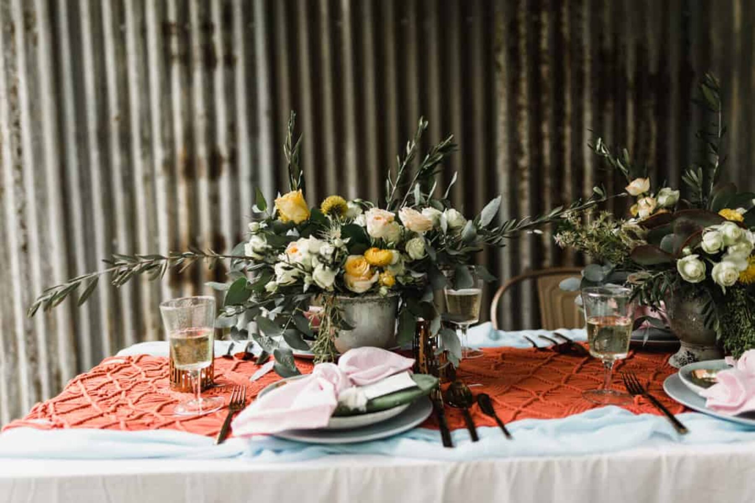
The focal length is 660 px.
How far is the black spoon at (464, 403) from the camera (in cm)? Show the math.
Edges: (446, 388), (479, 439)
Actual span across the line of sight ≈ 11.2 cm
Span in pixels = √((479 - 446)² + (439 - 388)²) = 61 px
Distance from the camera = focal length · actual span / span in pixels = 660 · 11.2 / 61 = 121.2 cm
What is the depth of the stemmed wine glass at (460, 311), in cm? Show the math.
Edges: (470, 275), (470, 357)
Actual span across the line of sight ≈ 18.7 cm
Span in pixels = 357 - 275 = 82 px
Distance from the camera = focal length · actual span / span in pixels = 660 · 18.7 / 82 = 150.5 cm
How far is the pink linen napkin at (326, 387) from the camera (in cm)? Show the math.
Edges: (233, 436), (394, 353)
Actual span across the line of sight ≈ 29.7 cm
Span in pixels = √((394 - 233)² + (436 - 353)²) = 181 px
Distance from the camera = focal length · actual span / span in pixels = 660 · 29.7 / 181 = 108.3 cm
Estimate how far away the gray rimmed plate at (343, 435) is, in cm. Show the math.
Edges: (279, 438), (431, 401)
Actual span across the line of sight ≈ 25.1 cm
Span in pixels = √((431 - 279)² + (438 - 401)²) = 156 px
Distance from the camera = focal length · actual span / span in pixels = 660 · 25.1 / 156 = 106.2 cm
